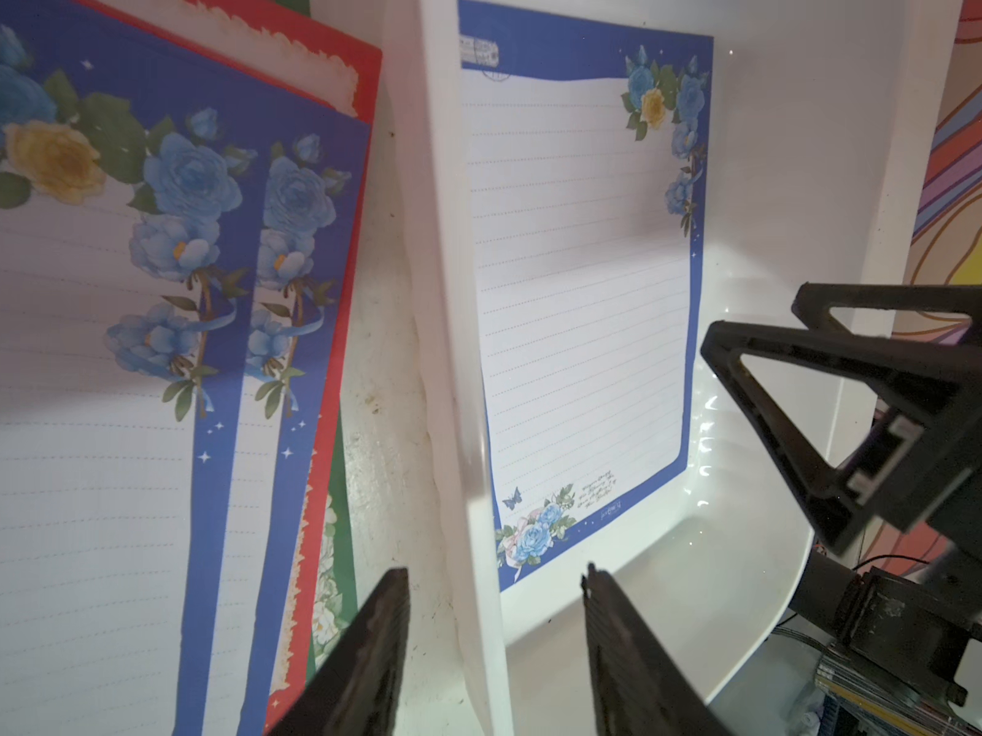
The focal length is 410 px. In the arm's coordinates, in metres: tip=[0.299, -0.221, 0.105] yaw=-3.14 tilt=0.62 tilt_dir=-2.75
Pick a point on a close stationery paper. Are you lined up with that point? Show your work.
Close stationery paper: at (583, 95)
Spot straight below the gripper: (373, 448)
Error right in the image: about 0.101 m
Error up in the image: about 0.134 m
Image right, in the arm's axes = (cos(yaw), sin(yaw)) = (cos(-3.14), sin(-3.14)) = (-1.000, -0.002)
Image up, in the arm's axes = (-sin(yaw), cos(yaw)) = (0.002, -1.000)
Move = error right * image right + error up * image up = 0.101 * (-1.000, -0.002) + 0.134 * (0.002, -1.000) = (-0.101, -0.134) m
Target = tip + move = (0.299, -0.221) + (-0.101, -0.134) = (0.198, -0.355) m
Length of the move = sqrt((-0.101)^2 + (-0.134)^2) = 0.168 m
Lined up (within 0.02 m)? 0.168 >= 0.02, so no
